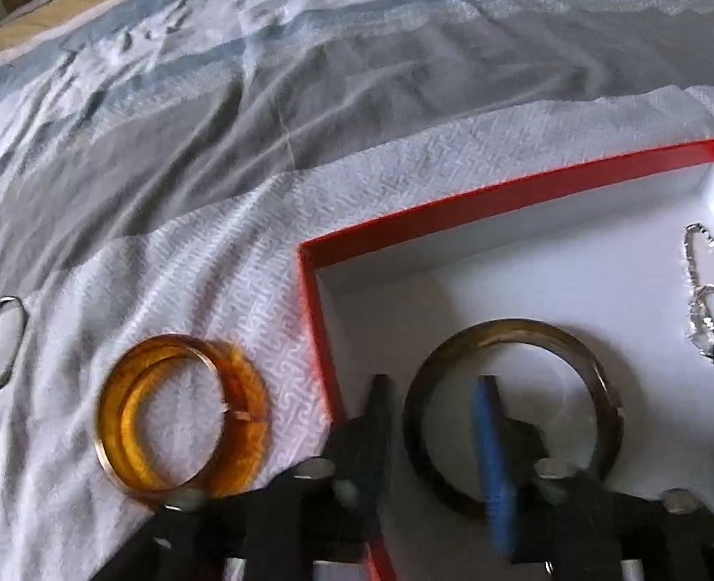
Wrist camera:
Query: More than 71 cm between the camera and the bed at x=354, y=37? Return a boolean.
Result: False
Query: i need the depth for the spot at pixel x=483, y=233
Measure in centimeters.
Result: 15.8 cm.
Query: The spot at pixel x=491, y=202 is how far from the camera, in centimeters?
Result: 14.8 cm.
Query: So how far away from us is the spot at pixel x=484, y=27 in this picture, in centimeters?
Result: 28.9 cm.
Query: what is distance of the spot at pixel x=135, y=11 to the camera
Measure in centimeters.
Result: 60.1 cm.
